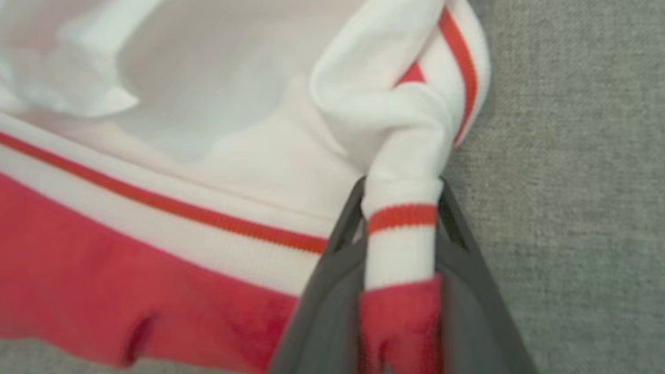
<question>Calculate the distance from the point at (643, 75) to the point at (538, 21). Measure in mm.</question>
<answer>about 27 mm</answer>
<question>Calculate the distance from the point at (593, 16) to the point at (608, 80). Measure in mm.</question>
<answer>about 17 mm</answer>
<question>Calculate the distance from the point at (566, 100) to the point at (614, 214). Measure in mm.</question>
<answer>about 27 mm</answer>
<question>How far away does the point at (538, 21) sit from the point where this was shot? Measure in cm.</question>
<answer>about 9.8 cm</answer>
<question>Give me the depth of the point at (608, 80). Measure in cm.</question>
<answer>about 9.2 cm</answer>
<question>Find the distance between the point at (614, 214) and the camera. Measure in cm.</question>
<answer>about 8.8 cm</answer>
